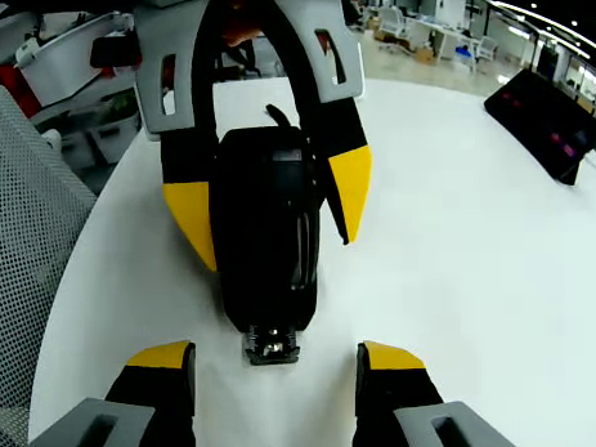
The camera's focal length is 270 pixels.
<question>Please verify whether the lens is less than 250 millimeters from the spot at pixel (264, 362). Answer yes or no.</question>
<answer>Yes</answer>
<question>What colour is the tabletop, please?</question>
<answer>White</answer>
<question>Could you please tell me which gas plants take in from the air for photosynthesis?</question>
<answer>Carbon dioxide</answer>
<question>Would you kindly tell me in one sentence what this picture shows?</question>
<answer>It shows gripper fingers around a dark object at a table in an office-like room.</answer>
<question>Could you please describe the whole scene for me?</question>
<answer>A gripper with black and yellow fingers is at a black object with a ridged end, over a white table. A second pair of fingers with yellow parts reaches in from the bottom edge, and another dark device sits on the table to the right. Grey mesh is visible on the left, and an office-like room with desks and chairs is in the background.</answer>
